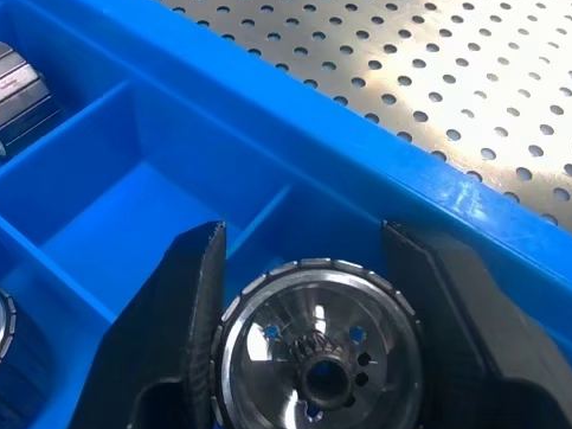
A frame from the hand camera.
Identify the one closer to the camera: the spot at pixel [172, 43] or the spot at pixel [317, 68].
Answer: spot at pixel [172, 43]
please estimate depth for the spot at pixel [387, 404]
Answer in cm. Number only.
Answer: 8.1
From the spot at pixel [317, 68], how far is the spot at pixel [172, 43], in cm? Number only.
Answer: 10.5
Could you estimate how far the spot at pixel [212, 203] is from the camera, in cm? Number only.
Answer: 15.9
Given the spot at pixel [76, 191] and the spot at pixel [561, 221], return the one farther from the camera.
Answer: spot at pixel [561, 221]
I want to know how far the spot at pixel [431, 125] is from the camera. Answer in cm. Number only.
Answer: 20.6
Can you estimate how far the spot at pixel [387, 404] is from the spot at pixel [212, 203], in cm? Number only.
Answer: 9.6
